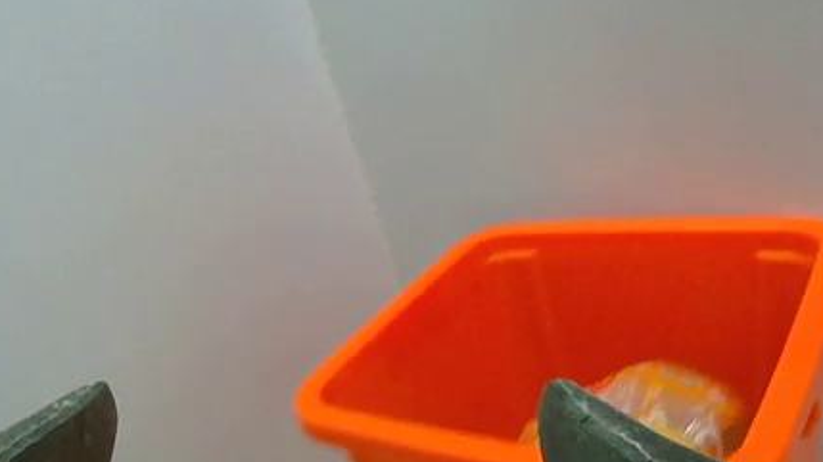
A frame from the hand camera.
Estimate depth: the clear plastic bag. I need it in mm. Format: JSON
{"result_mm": 518}
